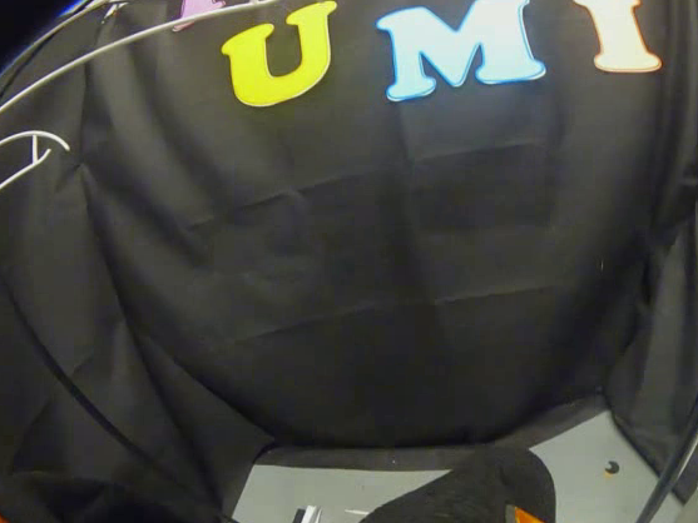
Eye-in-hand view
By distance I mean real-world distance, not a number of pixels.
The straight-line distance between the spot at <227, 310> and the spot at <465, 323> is 61cm.
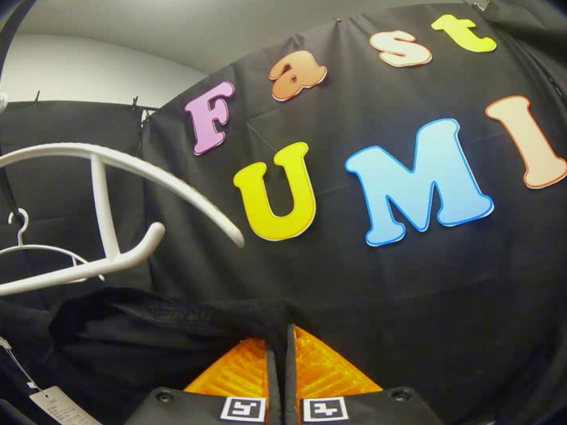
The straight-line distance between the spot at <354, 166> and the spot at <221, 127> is 60cm.
